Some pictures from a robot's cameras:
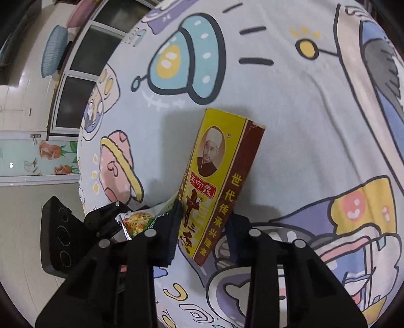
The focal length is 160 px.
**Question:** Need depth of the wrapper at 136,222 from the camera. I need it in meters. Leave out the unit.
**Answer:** 0.15

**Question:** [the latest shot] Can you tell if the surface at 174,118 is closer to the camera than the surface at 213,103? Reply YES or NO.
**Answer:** NO.

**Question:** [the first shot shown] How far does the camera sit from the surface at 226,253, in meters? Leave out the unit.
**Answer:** 0.14

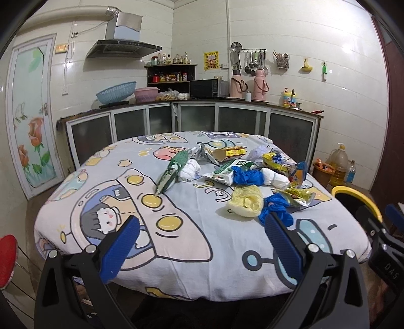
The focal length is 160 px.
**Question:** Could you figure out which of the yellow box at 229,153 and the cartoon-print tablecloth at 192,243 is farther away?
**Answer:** yellow box

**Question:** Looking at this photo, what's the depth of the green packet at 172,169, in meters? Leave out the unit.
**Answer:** 0.31

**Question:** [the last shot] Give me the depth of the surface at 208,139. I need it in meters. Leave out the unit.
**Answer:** 0.74

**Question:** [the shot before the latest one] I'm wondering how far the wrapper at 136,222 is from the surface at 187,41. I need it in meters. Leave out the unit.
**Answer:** 0.24

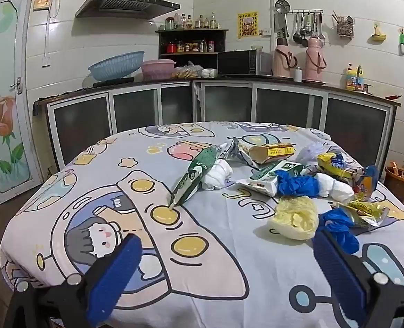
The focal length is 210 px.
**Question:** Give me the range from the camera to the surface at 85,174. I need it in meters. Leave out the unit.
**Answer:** 0.44

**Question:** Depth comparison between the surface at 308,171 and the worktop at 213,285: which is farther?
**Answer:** surface at 308,171

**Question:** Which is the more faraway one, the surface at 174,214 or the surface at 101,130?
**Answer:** surface at 101,130

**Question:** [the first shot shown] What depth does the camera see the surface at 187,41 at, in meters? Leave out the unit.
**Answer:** 0.16

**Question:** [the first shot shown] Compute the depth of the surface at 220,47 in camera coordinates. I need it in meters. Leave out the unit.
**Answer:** 0.14

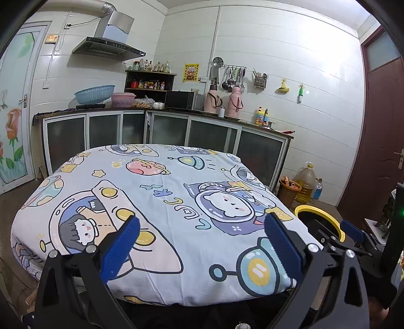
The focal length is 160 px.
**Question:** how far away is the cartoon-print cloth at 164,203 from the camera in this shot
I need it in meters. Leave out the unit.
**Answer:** 0.39

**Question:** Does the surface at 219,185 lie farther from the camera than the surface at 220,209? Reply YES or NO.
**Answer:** YES.

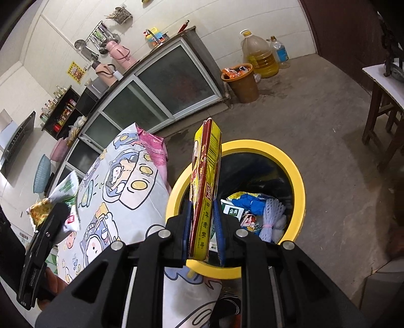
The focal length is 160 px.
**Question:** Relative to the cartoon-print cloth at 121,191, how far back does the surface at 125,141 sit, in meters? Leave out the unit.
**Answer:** 0.23

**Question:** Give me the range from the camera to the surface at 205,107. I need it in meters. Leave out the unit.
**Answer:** 1.27

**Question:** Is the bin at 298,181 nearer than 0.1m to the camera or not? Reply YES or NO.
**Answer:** NO.

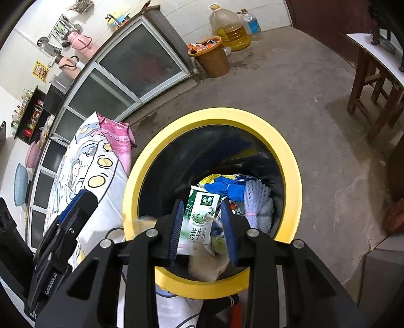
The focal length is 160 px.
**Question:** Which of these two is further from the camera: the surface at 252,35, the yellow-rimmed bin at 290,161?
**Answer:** surface at 252,35

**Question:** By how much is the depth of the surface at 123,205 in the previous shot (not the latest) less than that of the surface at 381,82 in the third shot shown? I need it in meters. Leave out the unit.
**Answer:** 0.91

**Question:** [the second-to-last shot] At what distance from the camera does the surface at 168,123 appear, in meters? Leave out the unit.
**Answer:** 1.38

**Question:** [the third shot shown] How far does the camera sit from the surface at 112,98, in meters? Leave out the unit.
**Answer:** 1.48

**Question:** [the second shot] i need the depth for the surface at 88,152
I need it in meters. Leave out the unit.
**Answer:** 1.24

